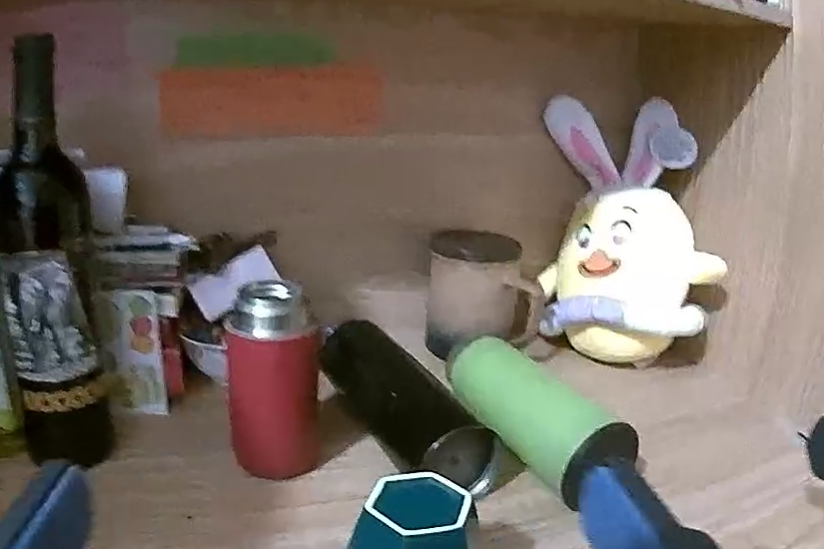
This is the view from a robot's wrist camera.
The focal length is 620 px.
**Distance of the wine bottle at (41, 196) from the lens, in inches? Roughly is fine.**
About 14 inches

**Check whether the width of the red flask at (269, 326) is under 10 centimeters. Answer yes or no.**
Yes

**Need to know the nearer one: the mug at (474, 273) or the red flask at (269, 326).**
The red flask

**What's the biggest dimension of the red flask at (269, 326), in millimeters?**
About 133 millimeters

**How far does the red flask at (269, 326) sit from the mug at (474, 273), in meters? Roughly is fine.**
About 0.24 meters

